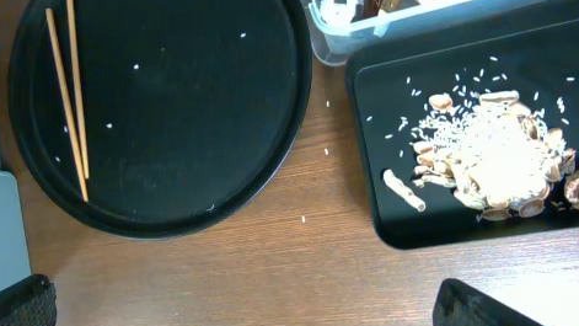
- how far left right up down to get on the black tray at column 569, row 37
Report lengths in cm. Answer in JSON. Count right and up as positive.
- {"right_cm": 30, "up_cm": 2}
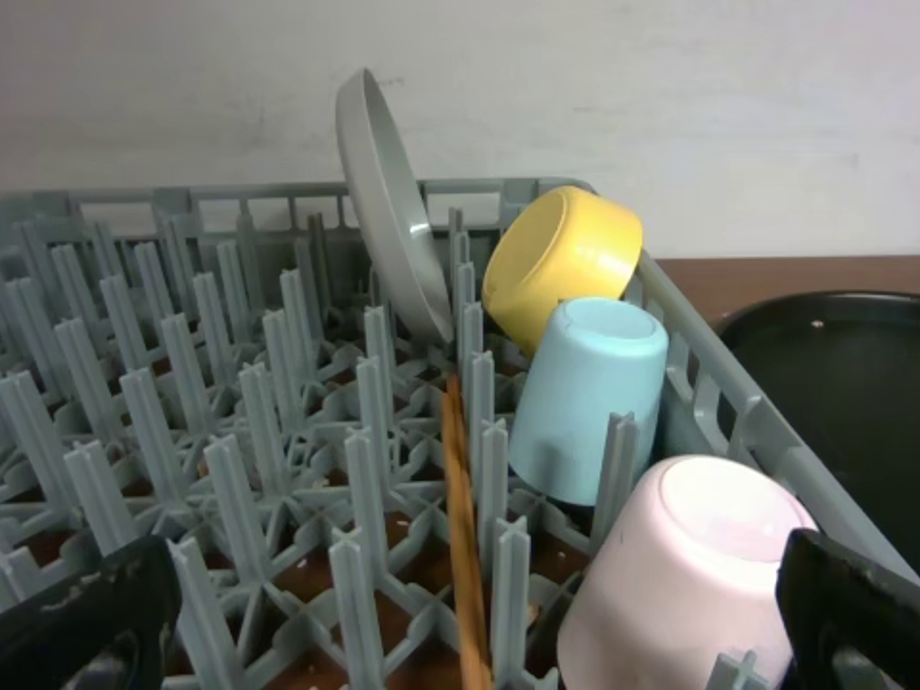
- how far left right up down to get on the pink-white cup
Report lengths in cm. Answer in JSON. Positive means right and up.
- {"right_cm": 6, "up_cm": -7}
